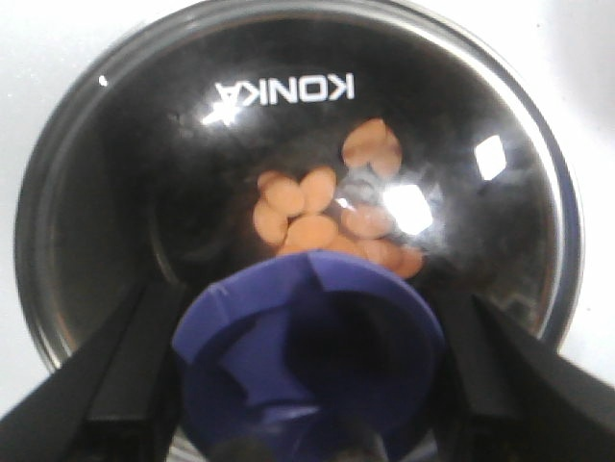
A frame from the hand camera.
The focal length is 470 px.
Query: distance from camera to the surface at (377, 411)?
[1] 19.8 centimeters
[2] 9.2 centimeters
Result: [2] 9.2 centimeters
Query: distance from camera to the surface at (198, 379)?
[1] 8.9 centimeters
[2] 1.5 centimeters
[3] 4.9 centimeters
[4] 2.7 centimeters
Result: [1] 8.9 centimeters
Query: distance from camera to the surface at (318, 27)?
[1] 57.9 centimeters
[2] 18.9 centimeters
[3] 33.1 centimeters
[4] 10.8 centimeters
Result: [2] 18.9 centimeters
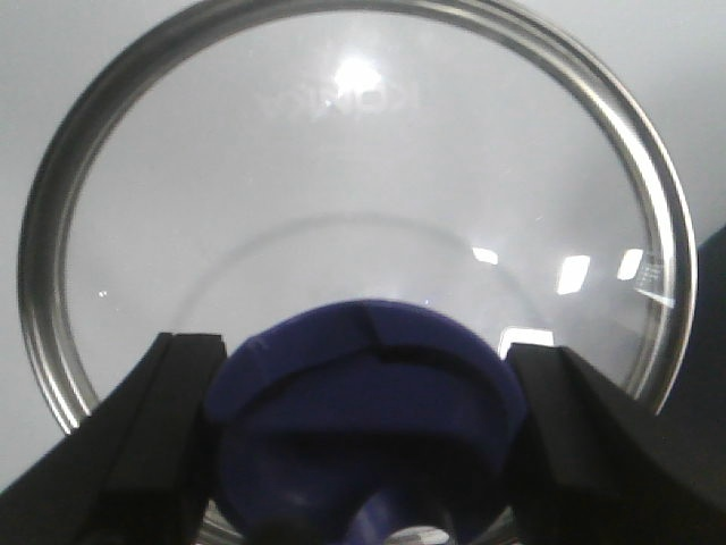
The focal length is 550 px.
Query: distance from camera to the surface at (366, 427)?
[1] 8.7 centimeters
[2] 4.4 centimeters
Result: [1] 8.7 centimeters
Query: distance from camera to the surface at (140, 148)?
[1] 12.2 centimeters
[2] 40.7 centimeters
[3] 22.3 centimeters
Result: [3] 22.3 centimeters
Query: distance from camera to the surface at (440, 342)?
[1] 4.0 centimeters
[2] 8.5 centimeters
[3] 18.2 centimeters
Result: [2] 8.5 centimeters
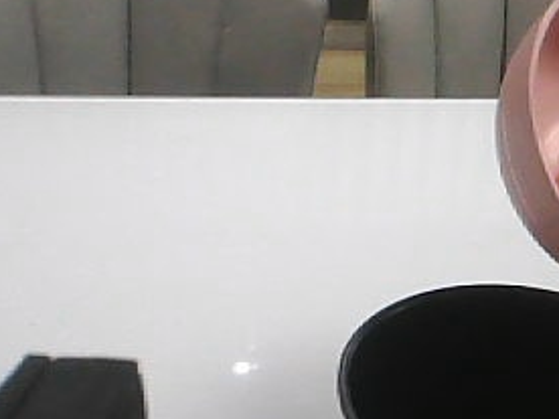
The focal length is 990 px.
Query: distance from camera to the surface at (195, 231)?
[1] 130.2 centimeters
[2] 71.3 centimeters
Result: [2] 71.3 centimeters
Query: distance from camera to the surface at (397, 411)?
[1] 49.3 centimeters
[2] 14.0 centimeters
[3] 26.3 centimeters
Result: [1] 49.3 centimeters
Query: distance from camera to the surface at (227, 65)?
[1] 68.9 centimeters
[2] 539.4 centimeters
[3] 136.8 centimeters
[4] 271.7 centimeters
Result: [3] 136.8 centimeters
